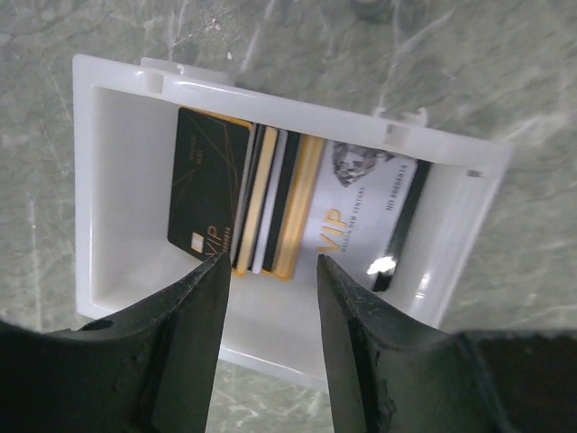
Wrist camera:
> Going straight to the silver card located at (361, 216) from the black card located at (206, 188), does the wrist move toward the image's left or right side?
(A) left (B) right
(B) right
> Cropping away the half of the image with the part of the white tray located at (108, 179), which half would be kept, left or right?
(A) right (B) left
(A) right
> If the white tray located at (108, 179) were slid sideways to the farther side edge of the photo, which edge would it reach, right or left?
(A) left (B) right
(B) right
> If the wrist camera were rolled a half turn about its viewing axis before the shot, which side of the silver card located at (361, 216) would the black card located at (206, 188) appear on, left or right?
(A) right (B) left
(A) right
